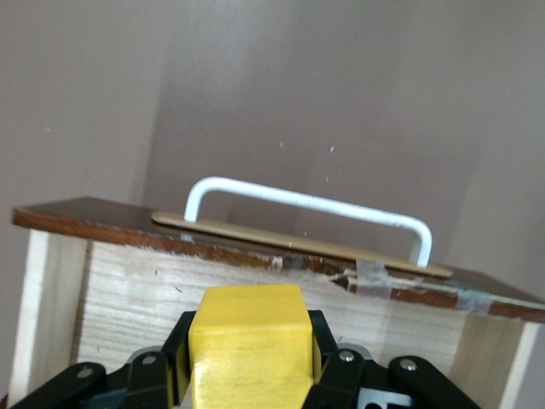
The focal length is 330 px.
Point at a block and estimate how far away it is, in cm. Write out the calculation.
Pixel: (251, 345)
Edge pixels: (188, 346), (313, 346)
Size in the image = 313 − 188 = 125 px
True size ≈ 4.9 cm
Depth = focal length × true size ÷ size in the image = 330 × 4.9 ÷ 125 = 12.9 cm
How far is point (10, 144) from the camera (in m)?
0.33
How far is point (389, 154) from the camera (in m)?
0.36
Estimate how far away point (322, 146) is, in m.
0.35
